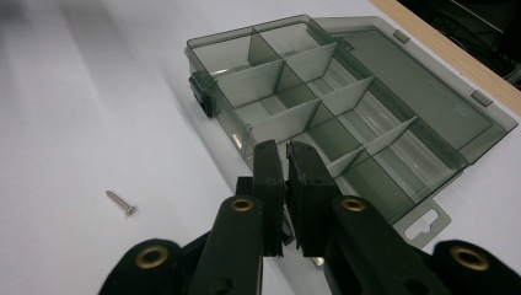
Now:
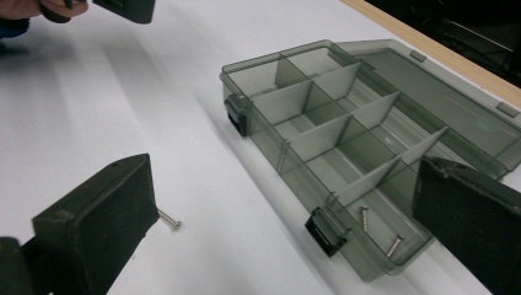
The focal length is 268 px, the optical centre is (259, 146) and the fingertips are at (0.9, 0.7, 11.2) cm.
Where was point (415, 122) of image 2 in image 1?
[388, 109]
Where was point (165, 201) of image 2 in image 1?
[120, 184]
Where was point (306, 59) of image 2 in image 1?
[282, 35]
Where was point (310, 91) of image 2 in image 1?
[281, 71]
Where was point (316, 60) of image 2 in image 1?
[294, 36]
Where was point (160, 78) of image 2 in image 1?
[125, 47]
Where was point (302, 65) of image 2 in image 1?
[278, 41]
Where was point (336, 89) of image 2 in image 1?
[309, 70]
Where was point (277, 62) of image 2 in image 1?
[249, 37]
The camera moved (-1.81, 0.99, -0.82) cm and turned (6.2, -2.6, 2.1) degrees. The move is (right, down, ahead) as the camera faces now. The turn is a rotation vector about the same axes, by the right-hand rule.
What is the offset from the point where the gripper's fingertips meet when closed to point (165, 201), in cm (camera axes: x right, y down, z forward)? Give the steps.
Same point in image 1: (120, 184)
Lens distortion: small
Without the rotation = (120, 184) rotated by (-6.2, 2.6, -2.1) degrees = (134, 218)
Parallax in x = 134 − 165 = -31 px
Pixels from centre = 134 − 259 = -125 px
Depth = (focal length × move right − pixels from centre × move ahead) / parallax = (268 × (-1.81) − (-125) × (-0.82)) / (-31) = (-485.08 − 102.5) / (-31) = -587.58 / (-31) = 19.0 cm
Right of the camera = (x − centre x) × depth / focal length = (165 − 259) × 19.0 / 268 = -6.7 cm
Down from the camera = (y − centre y) × depth / focal length = (201 − 146) × 19.0 / 268 = 3.9 cm
Offset = (right, down, depth) − fingertips = (-6.7, 3.9, 19.0) − (0.9, 0.7, 11.2) = (-7.6, 3.2, 7.8) cm
Between the fingers? no
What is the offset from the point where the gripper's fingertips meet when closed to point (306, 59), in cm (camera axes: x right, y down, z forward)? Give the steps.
Same point in image 1: (282, 35)
Lens distortion: small
Without the rotation = (282, 35) rotated by (-6.2, 2.6, -2.1) degrees = (290, 66)
Parallax in x = 290 − 306 = -16 px
Pixels from centre = 290 − 259 = 31 px
Depth = (focal length × move right − pixels from centre × move ahead) / parallax = (268 × (-1.81) − 31 × (-0.82)) / (-16) = (-485.08 − (-25.42)) / (-16) = -459.66 / (-16) = 28.7 cm
Right of the camera = (x − centre x) × depth / focal length = (306 − 259) × 28.7 / 268 = 5.0 cm
Down from the camera = (y − centre y) × depth / focal length = (59 − 146) × 28.7 / 268 = -9.3 cm
Offset = (right, down, depth) − fingertips = (5.0, -9.3, 28.7) − (0.9, 0.7, 11.2) = (4.1, -10.0, 17.5) cm
Between the fingers? no
